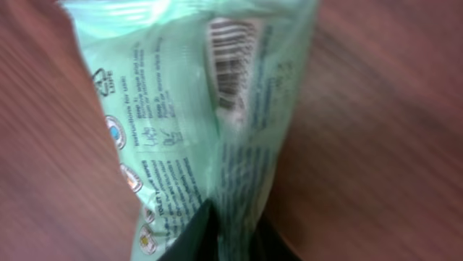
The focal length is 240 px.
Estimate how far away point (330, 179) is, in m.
0.116
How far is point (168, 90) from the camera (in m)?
0.095
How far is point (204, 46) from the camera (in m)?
0.098
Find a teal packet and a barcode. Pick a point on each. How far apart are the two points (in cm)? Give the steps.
Teal packet: pixel (195, 61), depth ~ 9.6 cm
Barcode: pixel (234, 35), depth ~ 10.0 cm
Offset across the image ~ 2.0 cm
Depth offset = 10.0 - 9.6 = 0.4 cm
Distance = sqrt(offset across the image**2 + depth offset**2) = sqrt(2.0**2 + 0.4**2) = 2.0 cm
